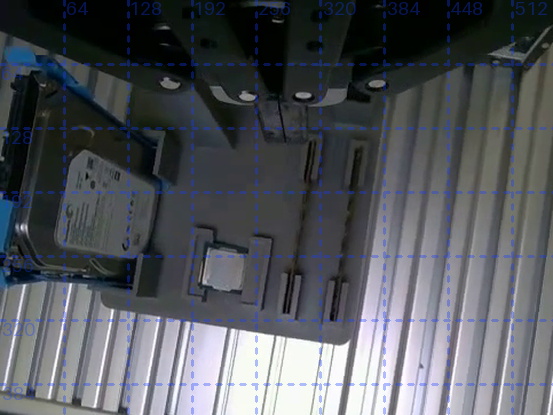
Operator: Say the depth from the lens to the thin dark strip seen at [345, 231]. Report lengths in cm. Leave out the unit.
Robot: 36.1
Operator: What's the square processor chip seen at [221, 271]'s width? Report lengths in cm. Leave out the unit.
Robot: 3.1
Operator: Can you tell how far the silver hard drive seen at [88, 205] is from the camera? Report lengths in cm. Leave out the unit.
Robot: 27.2
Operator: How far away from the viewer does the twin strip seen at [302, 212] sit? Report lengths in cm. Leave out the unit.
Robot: 36.1
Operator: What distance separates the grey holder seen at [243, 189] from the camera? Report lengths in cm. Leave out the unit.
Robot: 36.7
